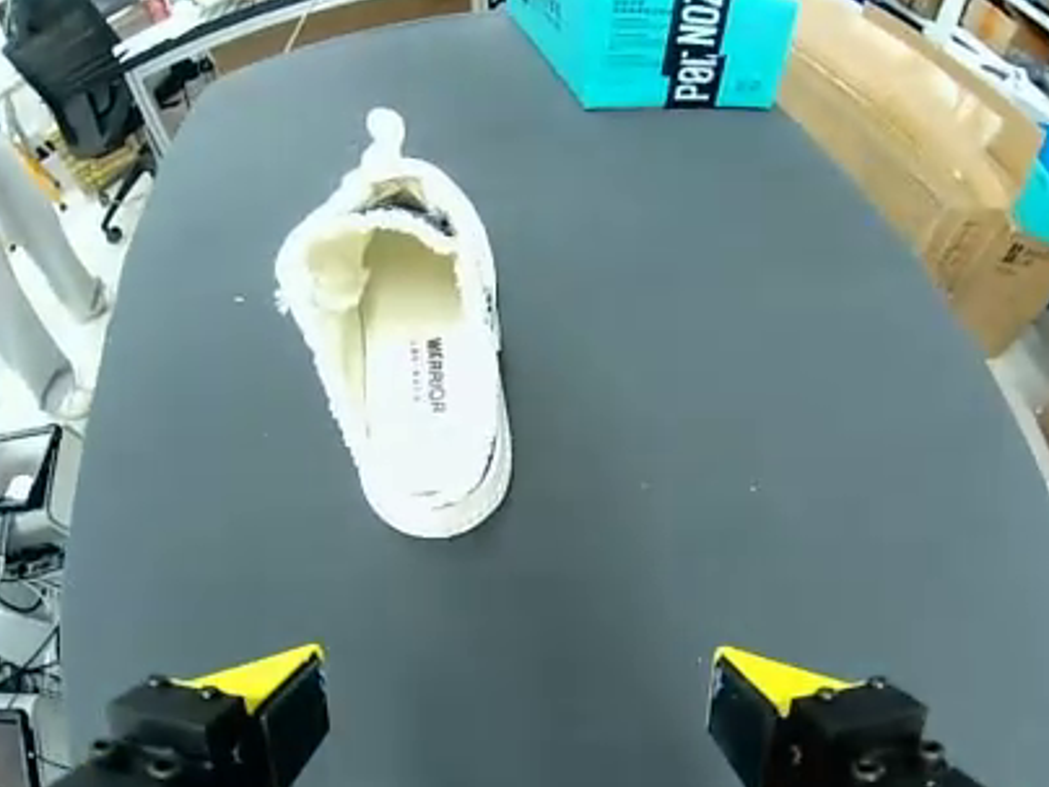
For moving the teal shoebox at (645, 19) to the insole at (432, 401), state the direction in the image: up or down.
Down.
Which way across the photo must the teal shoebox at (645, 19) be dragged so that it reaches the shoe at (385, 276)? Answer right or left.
Left.
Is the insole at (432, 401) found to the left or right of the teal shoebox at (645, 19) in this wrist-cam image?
Left.
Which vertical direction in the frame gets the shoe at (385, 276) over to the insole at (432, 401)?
Down.
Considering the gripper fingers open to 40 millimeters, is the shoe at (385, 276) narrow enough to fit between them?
No.
